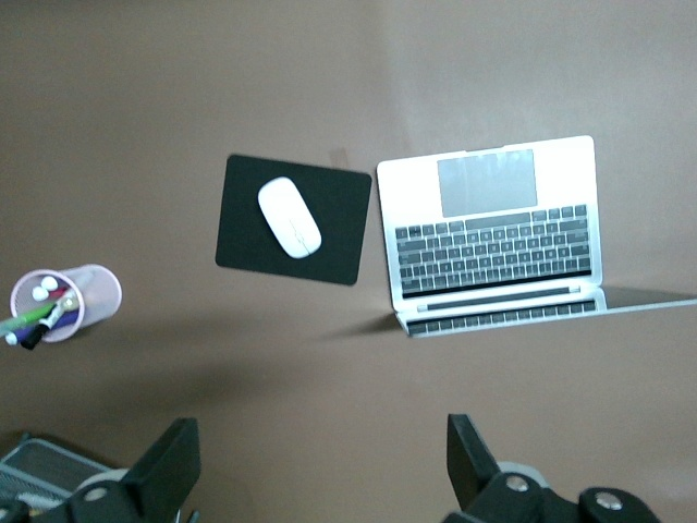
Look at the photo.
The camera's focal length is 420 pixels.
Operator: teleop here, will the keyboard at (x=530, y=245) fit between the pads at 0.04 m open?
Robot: no
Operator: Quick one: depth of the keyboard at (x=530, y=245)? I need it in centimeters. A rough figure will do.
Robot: 59 cm
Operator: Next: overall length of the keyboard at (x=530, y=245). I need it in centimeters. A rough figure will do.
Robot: 27 cm
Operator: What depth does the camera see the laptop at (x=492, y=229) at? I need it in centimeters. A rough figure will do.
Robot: 59 cm
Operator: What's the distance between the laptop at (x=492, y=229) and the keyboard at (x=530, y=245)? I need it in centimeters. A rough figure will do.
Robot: 6 cm
